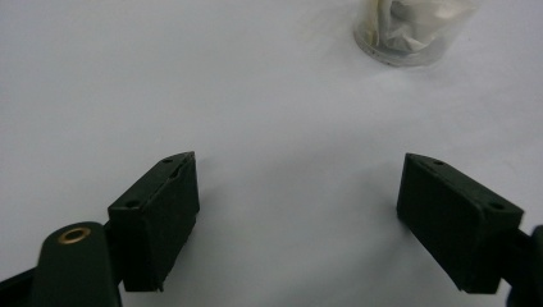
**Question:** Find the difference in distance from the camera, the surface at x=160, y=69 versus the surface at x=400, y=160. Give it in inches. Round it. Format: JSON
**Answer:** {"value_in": 1}

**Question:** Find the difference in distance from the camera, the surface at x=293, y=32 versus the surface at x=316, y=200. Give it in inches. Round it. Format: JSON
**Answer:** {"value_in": 2}

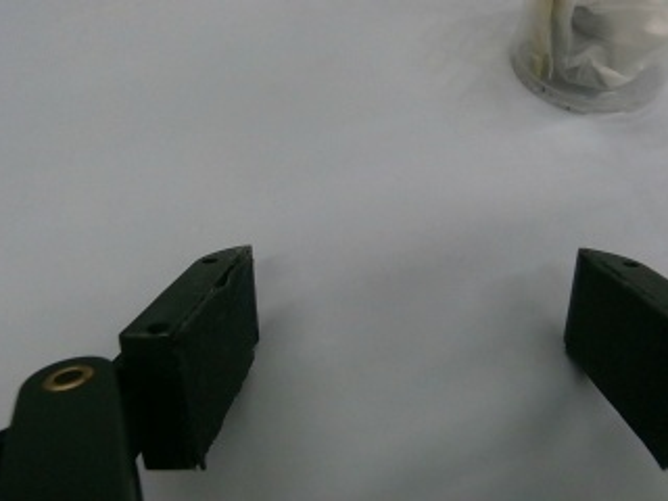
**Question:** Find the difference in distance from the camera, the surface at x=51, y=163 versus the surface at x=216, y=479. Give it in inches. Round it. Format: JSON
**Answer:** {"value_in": 2}

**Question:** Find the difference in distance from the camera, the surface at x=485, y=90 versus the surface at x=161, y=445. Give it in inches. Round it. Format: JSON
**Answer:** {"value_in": 3}

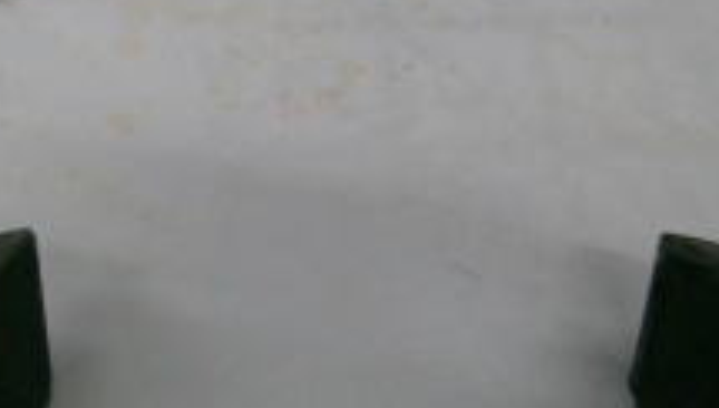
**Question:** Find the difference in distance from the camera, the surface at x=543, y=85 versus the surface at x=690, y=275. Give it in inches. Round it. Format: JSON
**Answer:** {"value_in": 2}

